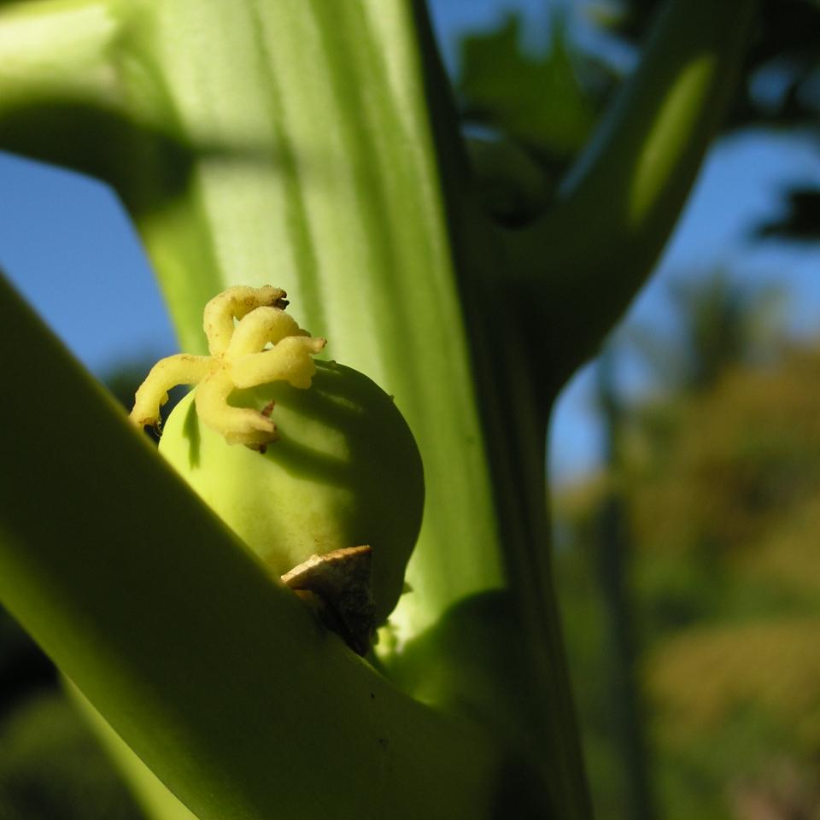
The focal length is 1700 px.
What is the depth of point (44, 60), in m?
0.211
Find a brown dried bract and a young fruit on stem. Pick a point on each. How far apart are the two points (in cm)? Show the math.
Brown dried bract: pixel (340, 593), depth ≈ 15.4 cm
Young fruit on stem: pixel (294, 457), depth ≈ 16.1 cm
Difference across the image ≈ 1.3 cm
Depth difference = 16.1 - 15.4 = 0.7 cm
Straight-line distance = √(difference across the image² + depth difference²) = √(1.3² + 0.7²) = 1.5 cm
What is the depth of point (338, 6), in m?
0.200
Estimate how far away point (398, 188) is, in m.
0.194
